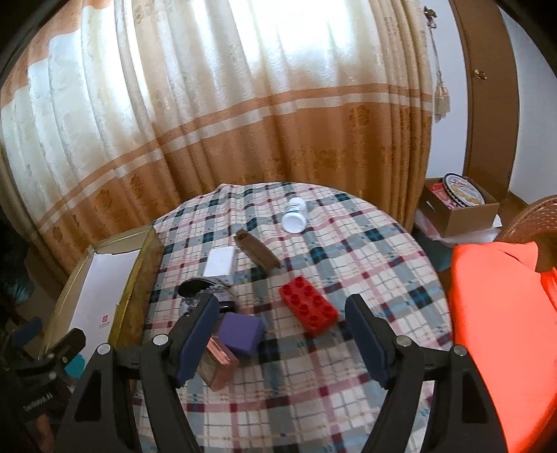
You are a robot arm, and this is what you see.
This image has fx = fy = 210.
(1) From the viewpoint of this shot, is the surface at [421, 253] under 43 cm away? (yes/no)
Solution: yes
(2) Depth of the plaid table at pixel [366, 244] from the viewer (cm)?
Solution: 25.5 cm
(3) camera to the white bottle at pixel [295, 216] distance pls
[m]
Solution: 0.296 m
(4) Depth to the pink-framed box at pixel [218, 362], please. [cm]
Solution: 15.4 cm
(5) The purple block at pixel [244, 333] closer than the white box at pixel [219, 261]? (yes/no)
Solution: yes
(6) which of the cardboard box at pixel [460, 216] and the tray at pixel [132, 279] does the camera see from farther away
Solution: the cardboard box
